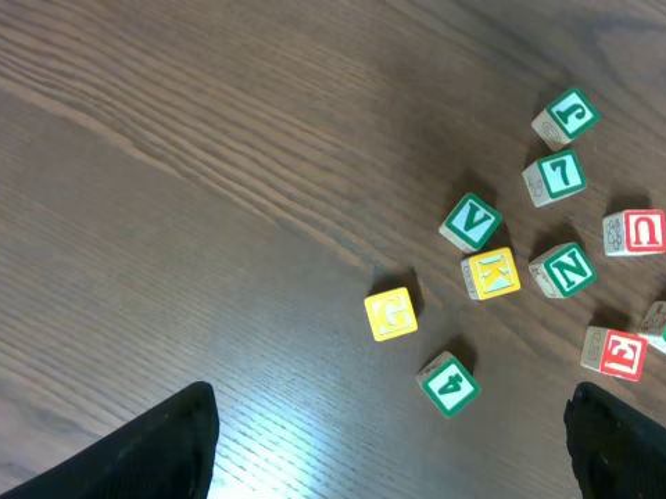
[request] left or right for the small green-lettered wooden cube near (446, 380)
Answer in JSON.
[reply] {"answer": "right"}
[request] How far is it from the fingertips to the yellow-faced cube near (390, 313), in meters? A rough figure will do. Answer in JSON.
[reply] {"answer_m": 0.21}
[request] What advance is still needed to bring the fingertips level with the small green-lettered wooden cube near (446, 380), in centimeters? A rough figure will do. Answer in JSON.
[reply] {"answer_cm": 16}
